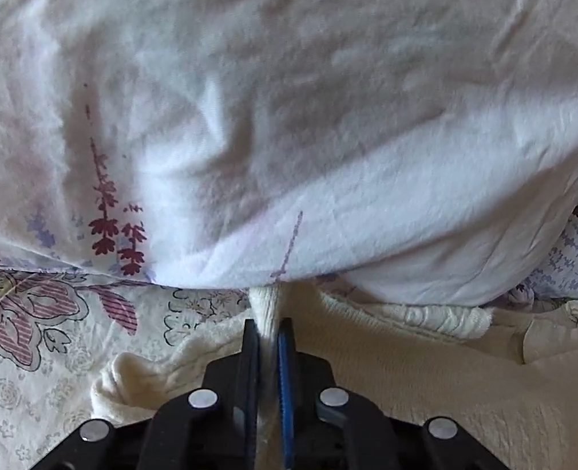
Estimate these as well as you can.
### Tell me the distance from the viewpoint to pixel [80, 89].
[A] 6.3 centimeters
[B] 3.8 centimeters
[A]

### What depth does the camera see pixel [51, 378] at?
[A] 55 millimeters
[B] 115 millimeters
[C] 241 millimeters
[B]

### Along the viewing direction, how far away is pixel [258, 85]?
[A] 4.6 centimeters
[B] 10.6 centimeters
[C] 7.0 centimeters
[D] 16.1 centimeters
[C]

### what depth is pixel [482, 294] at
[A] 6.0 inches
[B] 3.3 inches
[A]

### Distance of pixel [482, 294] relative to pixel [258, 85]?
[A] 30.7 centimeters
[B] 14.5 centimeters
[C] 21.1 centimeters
[B]

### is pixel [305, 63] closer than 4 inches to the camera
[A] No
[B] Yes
[B]

